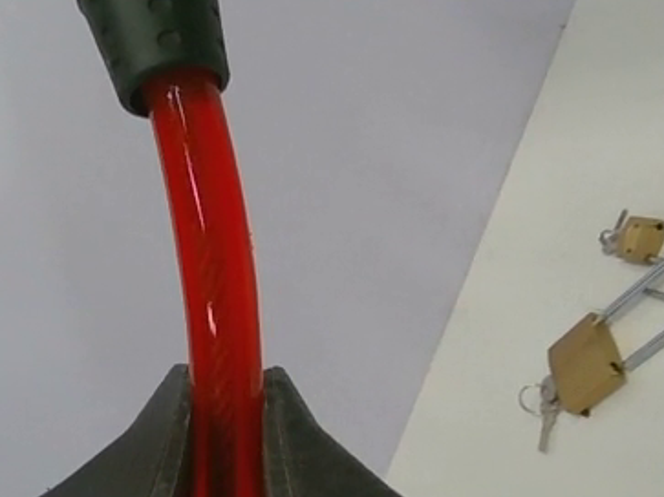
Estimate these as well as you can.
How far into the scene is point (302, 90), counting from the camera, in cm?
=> 63.3 cm, roughly.
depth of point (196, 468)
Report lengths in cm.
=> Depth: 10.9 cm.
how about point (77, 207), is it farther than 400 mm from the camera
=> Yes
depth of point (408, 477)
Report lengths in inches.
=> The depth is 25.7 in.
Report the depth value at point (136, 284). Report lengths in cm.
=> Close to 60.0 cm.
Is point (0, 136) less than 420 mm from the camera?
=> No
